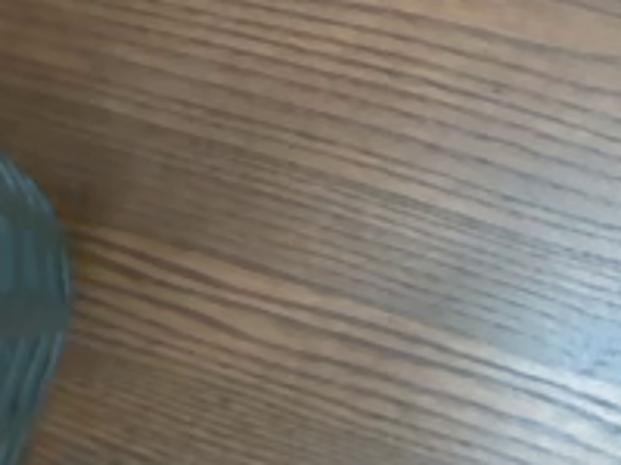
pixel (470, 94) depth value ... 14.0 in
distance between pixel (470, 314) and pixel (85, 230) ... 5.5 in
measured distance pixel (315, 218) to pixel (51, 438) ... 4.7 in
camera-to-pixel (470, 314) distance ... 13.7 in
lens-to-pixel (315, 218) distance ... 14.0 in
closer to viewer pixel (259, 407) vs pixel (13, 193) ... Pixel (13, 193)
